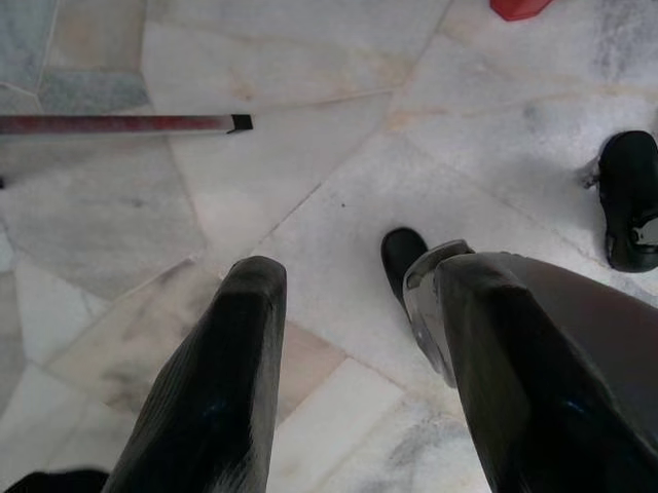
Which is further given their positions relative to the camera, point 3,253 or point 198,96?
point 3,253

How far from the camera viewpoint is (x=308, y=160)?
61.2 centimetres

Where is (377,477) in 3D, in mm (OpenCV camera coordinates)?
(74, 377, 686)

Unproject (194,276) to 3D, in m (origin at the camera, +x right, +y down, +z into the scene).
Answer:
(-0.216, 0.045, 0.653)

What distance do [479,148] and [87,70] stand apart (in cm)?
58.7

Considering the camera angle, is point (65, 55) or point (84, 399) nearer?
point (65, 55)

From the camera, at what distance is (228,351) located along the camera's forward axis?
6.1cm

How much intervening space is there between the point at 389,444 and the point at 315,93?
55.5cm

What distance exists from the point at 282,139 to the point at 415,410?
0.466m

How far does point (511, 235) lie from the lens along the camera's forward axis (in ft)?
2.008

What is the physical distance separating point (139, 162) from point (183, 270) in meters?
0.177

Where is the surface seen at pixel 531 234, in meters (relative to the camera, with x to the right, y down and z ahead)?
(0.290, -0.020, 0.610)

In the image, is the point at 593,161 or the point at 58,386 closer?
the point at 593,161

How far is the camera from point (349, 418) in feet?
2.202

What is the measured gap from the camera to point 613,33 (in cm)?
56.4

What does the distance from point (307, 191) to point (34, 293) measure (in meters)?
0.486

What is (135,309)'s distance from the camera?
671mm

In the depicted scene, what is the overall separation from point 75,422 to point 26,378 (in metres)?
0.113

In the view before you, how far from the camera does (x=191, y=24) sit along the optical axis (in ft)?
1.946

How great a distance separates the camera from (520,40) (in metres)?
0.571

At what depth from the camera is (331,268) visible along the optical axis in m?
0.635
